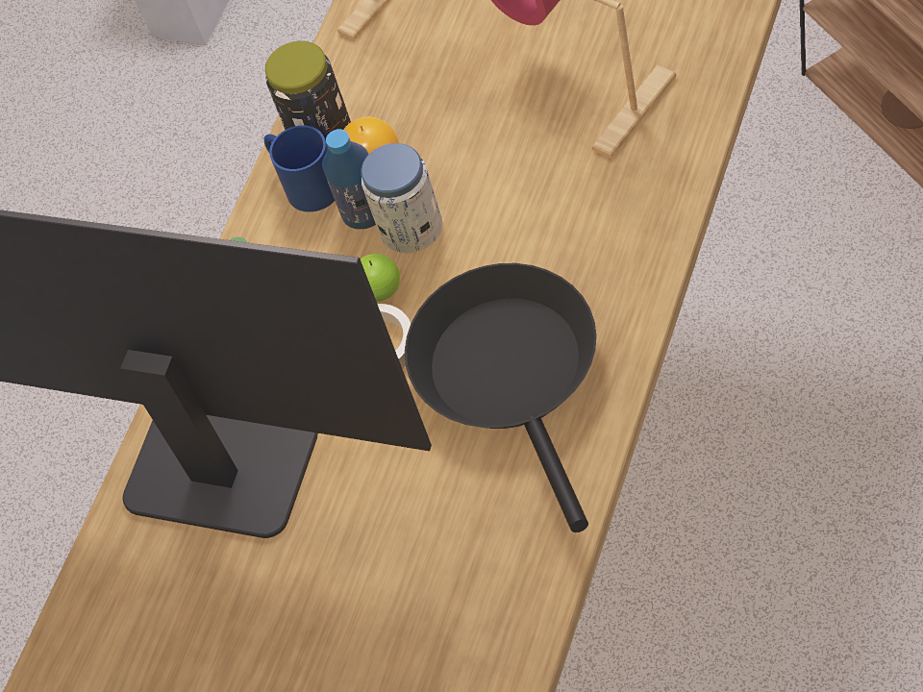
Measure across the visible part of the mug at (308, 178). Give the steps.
Real size ≈ 11.7 cm
Endpoints: (289, 128), (320, 210)
Apparent size = √((320 − 289)² + (210 − 128)²) = 88 px
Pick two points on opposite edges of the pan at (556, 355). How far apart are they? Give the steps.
Real size ≈ 18.6 cm
Endpoints: (493, 428), (592, 315)
Apparent size = √((592 − 493)² + (428 − 315)²) = 150 px
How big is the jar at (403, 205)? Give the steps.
Real size ≈ 14.9 cm
Endpoints: (383, 145), (418, 250)
Apparent size = √((418 − 383)² + (250 − 145)²) = 111 px
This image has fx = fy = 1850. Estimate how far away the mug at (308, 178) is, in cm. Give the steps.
Distance = focal length × real size ÷ apparent size = 1850 × 11.7 ÷ 88 = 246.0 cm
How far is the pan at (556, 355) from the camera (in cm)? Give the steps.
Distance = focal length × real size ÷ apparent size = 1850 × 18.6 ÷ 150 = 229.4 cm
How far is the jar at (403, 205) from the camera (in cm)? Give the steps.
Distance = focal length × real size ÷ apparent size = 1850 × 14.9 ÷ 111 = 248.3 cm
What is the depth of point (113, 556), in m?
2.262
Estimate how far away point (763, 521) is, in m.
2.908
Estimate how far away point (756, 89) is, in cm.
336.8
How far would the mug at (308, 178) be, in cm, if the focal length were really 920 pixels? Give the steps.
Distance = focal length × real size ÷ apparent size = 920 × 11.7 ÷ 88 = 122.3 cm
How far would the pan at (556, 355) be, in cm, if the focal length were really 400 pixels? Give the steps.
Distance = focal length × real size ÷ apparent size = 400 × 18.6 ÷ 150 = 49.6 cm
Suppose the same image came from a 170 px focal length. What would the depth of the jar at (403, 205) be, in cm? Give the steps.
Distance = focal length × real size ÷ apparent size = 170 × 14.9 ÷ 111 = 22.8 cm
